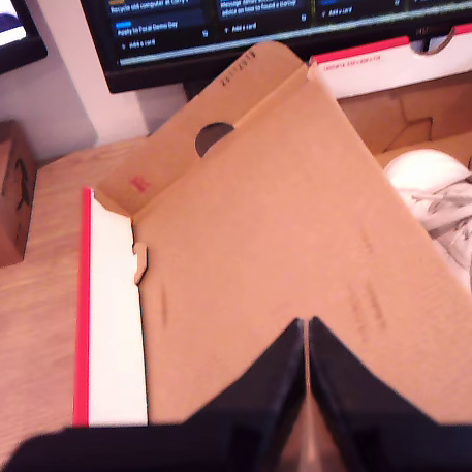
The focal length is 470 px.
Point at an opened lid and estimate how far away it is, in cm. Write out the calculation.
Location: (293, 245)
Opposite edges: (149, 405), (416, 222)
Apparent size = sqrt((416 - 149)^2 + (405 - 222)^2) = 324 px
True size ≈ 18.9 cm
Depth = focal length * true size / apparent size = 470 * 18.9 / 324 = 27.4 cm
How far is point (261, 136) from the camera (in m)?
0.354
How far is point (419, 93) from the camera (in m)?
0.415
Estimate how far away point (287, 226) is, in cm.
28.6
